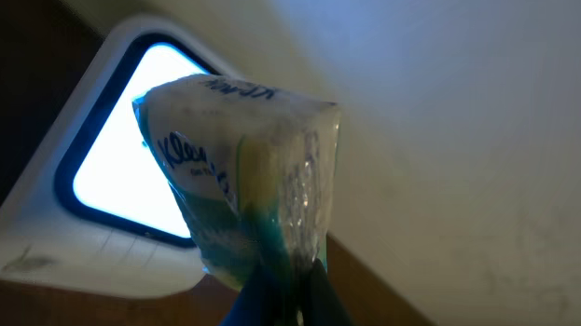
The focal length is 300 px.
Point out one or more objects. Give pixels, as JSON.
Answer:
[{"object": "Kleenex tissue pack", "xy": [240, 174]}]

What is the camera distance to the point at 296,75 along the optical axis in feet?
0.633

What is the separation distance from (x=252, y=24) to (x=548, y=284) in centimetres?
40.0

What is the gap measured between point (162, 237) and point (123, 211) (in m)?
0.021

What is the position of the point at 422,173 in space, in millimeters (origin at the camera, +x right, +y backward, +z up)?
(104, -238, -8)

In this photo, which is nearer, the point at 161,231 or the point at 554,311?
the point at 161,231

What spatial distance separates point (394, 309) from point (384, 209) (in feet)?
0.787

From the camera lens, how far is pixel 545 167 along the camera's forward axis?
0.671 ft

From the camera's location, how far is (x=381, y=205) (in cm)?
28.5

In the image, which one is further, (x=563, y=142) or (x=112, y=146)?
(x=563, y=142)

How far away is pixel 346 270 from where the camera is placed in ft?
1.197

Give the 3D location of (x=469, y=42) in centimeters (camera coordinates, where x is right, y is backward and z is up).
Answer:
(9.1, -15.3, 6.1)

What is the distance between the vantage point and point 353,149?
0.768 ft

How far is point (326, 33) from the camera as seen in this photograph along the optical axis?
0.548 feet

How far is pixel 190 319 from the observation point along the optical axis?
0.205 m

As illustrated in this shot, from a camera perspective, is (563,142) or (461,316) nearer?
(563,142)

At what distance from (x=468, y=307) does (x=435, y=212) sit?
26.6 centimetres

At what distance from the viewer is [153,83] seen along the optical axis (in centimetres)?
13.3
